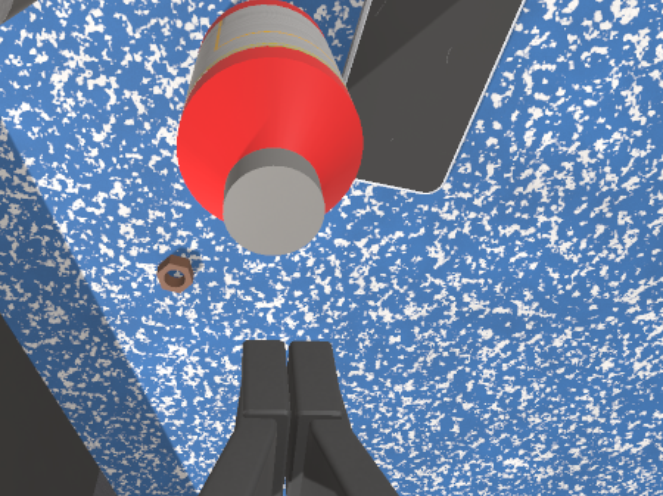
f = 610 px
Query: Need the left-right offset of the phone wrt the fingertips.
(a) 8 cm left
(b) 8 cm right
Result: b
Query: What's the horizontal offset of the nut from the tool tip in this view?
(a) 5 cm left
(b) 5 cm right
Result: a
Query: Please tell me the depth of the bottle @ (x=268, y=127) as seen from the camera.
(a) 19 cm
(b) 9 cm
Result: a
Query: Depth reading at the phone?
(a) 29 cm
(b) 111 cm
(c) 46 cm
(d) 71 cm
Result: a
